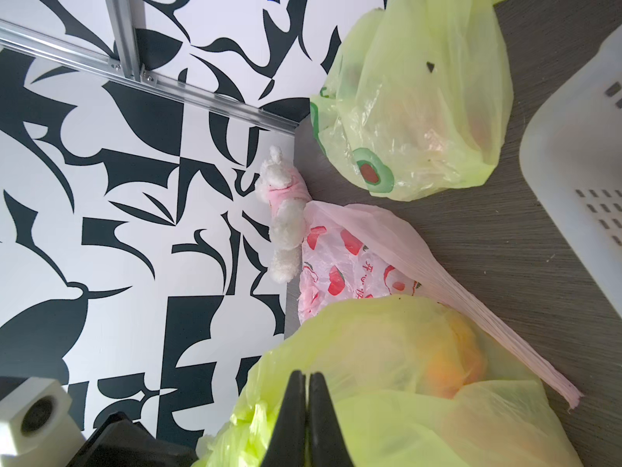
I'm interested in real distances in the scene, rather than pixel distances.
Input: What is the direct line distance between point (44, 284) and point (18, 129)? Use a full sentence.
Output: Point (44, 284) and point (18, 129) sit about 28.8 centimetres from each other.
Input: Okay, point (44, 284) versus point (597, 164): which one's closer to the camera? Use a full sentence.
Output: In the depth comparison of point (44, 284) and point (597, 164), the closer one is point (597, 164).
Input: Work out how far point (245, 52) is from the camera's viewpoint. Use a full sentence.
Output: Point (245, 52) appears at a camera distance of 53.0 centimetres.
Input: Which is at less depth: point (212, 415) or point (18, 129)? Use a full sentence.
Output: Of point (212, 415) and point (18, 129), the camera is closer to point (18, 129).
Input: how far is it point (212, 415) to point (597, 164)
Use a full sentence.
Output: A string stretched from point (212, 415) to point (597, 164) would measure 84.2 centimetres.
